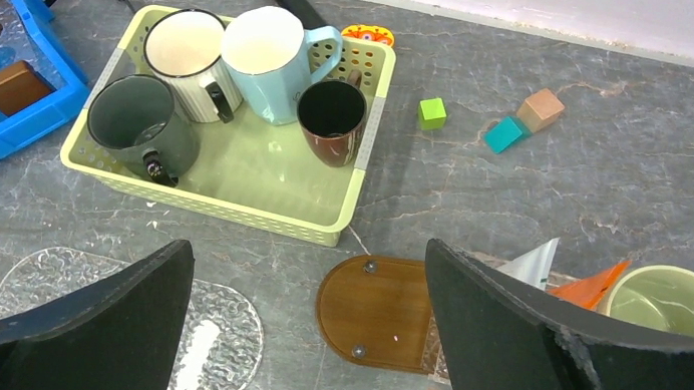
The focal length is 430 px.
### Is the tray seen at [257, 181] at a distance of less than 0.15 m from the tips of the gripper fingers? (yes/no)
No.

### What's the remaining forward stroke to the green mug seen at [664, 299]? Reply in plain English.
Counting only the direction the gripper points, the green mug seen at [664, 299] is ahead of the jaw tips by 7.5 cm.

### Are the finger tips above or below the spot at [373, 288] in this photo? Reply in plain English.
In the photo, the finger tips are above the spot at [373, 288].

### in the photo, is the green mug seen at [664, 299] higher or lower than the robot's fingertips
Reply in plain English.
The green mug seen at [664, 299] is lower in the photo.

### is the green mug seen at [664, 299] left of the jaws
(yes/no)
No.

